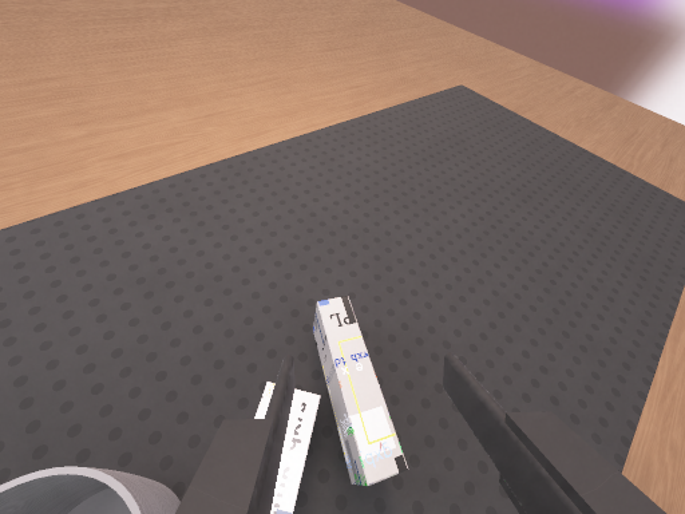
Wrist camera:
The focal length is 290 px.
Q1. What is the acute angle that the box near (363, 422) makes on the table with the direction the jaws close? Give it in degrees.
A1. 75 deg.

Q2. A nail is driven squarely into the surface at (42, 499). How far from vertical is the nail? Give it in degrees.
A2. 87 deg.

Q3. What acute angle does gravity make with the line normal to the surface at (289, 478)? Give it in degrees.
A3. 0 deg.

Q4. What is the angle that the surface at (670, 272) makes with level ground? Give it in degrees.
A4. 0 deg.

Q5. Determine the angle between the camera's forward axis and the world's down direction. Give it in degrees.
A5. 38 deg.

